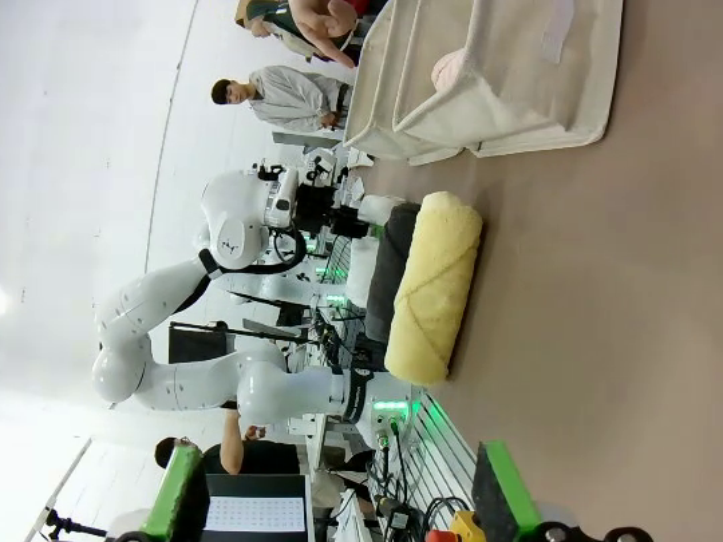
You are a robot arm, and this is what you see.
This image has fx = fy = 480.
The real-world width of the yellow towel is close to 81 millimetres.
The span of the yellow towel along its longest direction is 229 millimetres.
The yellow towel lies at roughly 544 millimetres from the camera.
